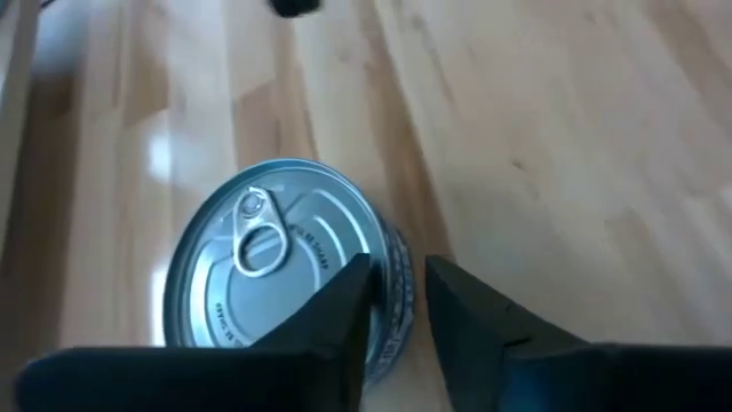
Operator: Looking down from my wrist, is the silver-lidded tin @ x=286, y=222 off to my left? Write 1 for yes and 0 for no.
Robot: 1
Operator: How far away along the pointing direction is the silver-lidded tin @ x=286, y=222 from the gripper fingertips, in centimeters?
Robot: 0.6 centimeters along the approach axis.
